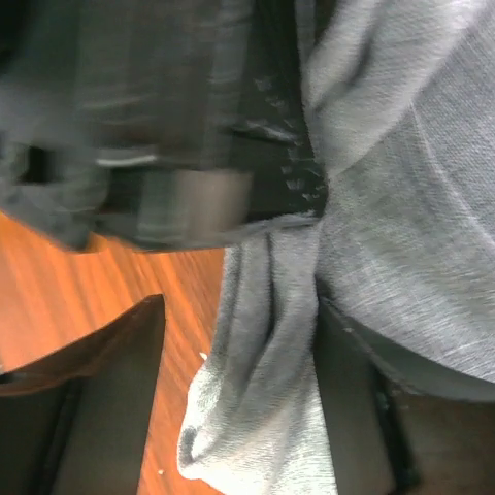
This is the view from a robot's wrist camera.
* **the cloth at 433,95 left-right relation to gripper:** right
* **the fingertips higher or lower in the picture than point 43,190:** lower
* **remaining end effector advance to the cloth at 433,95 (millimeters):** 31
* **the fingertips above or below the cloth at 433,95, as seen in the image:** below
